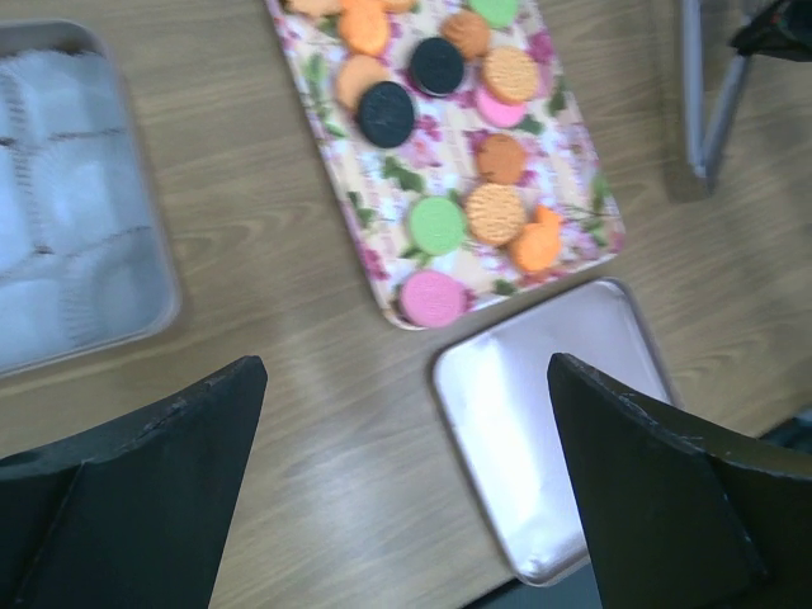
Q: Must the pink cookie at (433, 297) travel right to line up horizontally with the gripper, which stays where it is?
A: no
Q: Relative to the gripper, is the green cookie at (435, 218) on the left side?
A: no
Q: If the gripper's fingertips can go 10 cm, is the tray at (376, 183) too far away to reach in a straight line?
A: yes
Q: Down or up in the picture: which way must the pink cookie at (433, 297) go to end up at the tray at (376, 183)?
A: up
